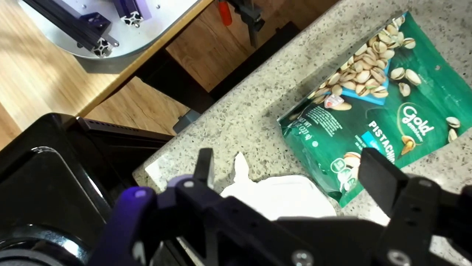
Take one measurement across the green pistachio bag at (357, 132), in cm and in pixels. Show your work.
Real span ~ 20.0 cm
Endpoints: (309, 172), (445, 62)
Span in pixels = sqrt((445 - 309)**2 + (172 - 62)**2) = 175 px
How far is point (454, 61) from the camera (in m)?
0.30
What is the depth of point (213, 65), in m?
1.14
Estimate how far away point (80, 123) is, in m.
0.33
